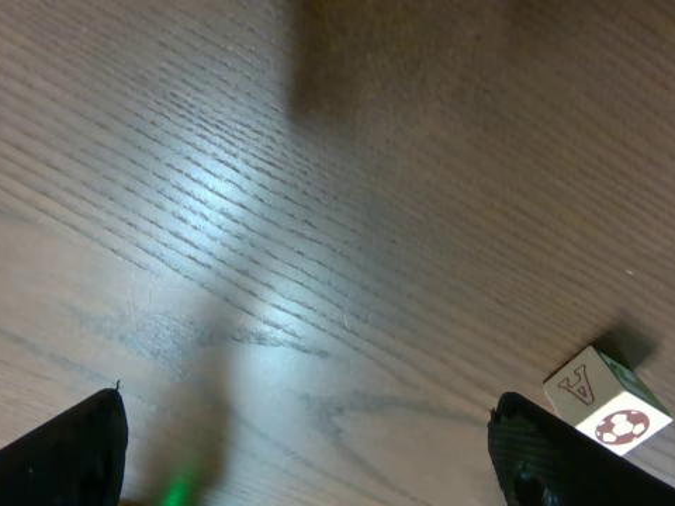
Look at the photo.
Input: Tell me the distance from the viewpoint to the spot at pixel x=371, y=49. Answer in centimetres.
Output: 15.6
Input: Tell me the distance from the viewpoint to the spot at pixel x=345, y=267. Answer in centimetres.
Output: 19.5
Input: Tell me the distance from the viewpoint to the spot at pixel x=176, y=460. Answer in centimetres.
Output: 25.3
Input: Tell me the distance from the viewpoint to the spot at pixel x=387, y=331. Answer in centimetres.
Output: 21.1
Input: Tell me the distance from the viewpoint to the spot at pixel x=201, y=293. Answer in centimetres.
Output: 20.0
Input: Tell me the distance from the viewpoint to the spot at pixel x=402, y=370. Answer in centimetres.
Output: 22.2
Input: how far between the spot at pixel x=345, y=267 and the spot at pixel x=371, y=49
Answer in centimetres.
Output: 8.5
